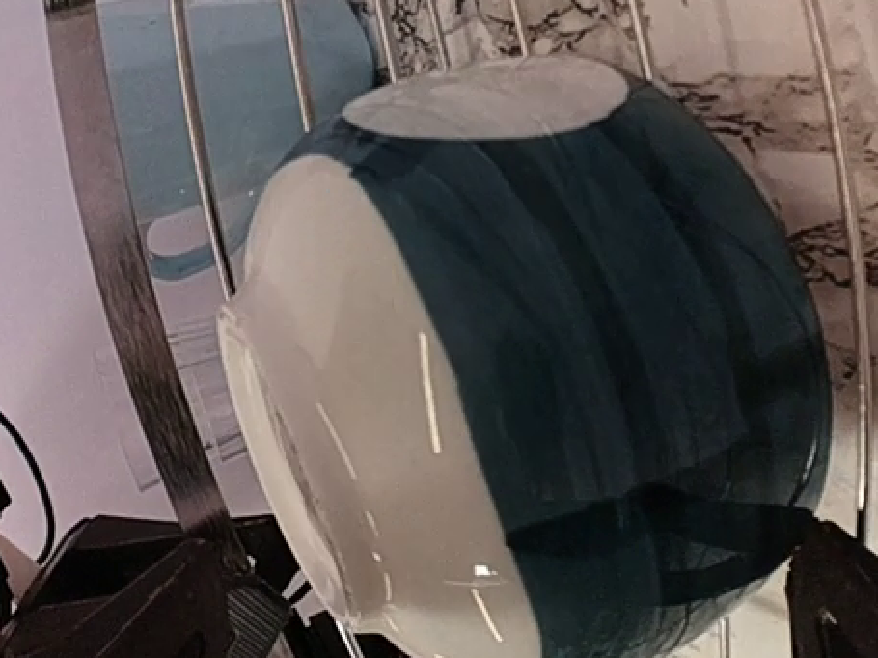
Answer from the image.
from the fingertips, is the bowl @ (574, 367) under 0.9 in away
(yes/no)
no

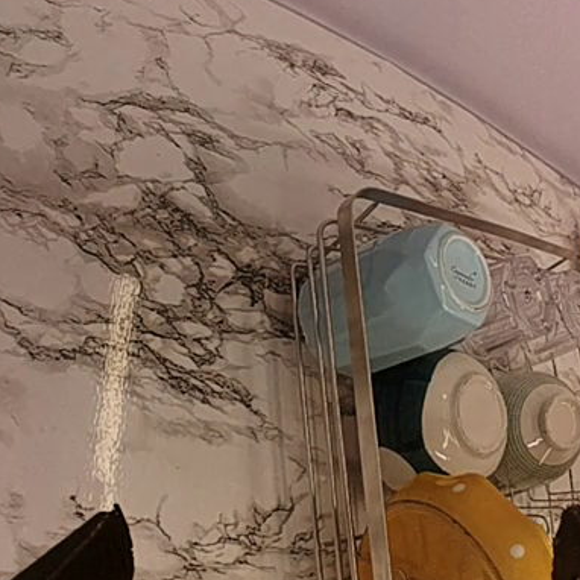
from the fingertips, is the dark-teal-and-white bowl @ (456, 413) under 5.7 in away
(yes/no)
no

